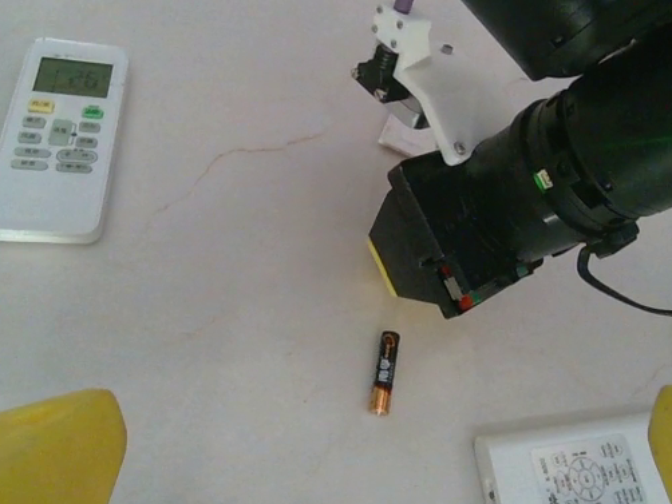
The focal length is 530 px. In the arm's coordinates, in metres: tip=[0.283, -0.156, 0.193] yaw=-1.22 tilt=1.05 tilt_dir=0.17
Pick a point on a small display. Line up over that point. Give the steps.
Small display: at (59, 75)
Spot straight below the gripper: (271, 499)
Offset right in the image ~ -0.144 m
Offset up in the image ~ 0.210 m
Image right, in the arm's axes = (cos(yaw), sin(yaw)) = (cos(-1.22), sin(-1.22)) = (0.344, -0.939)
Image up, in the arm's axes = (-sin(yaw), cos(yaw)) = (0.939, 0.344)
Move = offset right * image right + offset up * image up = -0.144 * (0.344, -0.939) + 0.210 * (0.939, 0.344) = (0.148, 0.207) m
New position = tip + move = (0.283, -0.156) + (0.148, 0.207) = (0.431, 0.051) m
Length of the move = sqrt(0.148**2 + 0.207**2) = 0.254 m
Lined up before the move (within 0.02 m)? 0.254 >= 0.02, so no
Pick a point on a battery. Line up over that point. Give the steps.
Battery: at (390, 342)
Spot straight below the gripper: (271, 499)
Offset right in the image ~ 0.054 m
Offset up in the image ~ 0.075 m
Image right, in the arm's axes = (cos(yaw), sin(yaw)) = (cos(-1.22), sin(-1.22)) = (0.344, -0.939)
Image up, in the arm's axes = (-sin(yaw), cos(yaw)) = (0.939, 0.344)
Move = offset right * image right + offset up * image up = 0.054 * (0.344, -0.939) + 0.075 * (0.939, 0.344) = (0.089, -0.025) m
New position = tip + move = (0.283, -0.156) + (0.089, -0.025) = (0.372, -0.181) m
Length of the move = sqrt(0.089**2 + (-0.025)**2) = 0.092 m
Lined up before the move (within 0.02 m)? 0.092 >= 0.02, so no
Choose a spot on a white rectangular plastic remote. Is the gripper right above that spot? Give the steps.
White rectangular plastic remote: at (50, 173)
Spot straight below the gripper: (271, 499)
Offset right in the image ~ -0.130 m
Offset up in the image ~ 0.145 m
Image right, in the arm's axes = (cos(yaw), sin(yaw)) = (cos(-1.22), sin(-1.22)) = (0.344, -0.939)
Image up, in the arm's axes = (-sin(yaw), cos(yaw)) = (0.939, 0.344)
Move = offset right * image right + offset up * image up = -0.130 * (0.344, -0.939) + 0.145 * (0.939, 0.344) = (0.091, 0.172) m
New position = tip + move = (0.283, -0.156) + (0.091, 0.172) = (0.374, 0.016) m
Length of the move = sqrt(0.091**2 + 0.172**2) = 0.195 m
Lined up (within 0.02 m)? 0.195 >= 0.02, so no
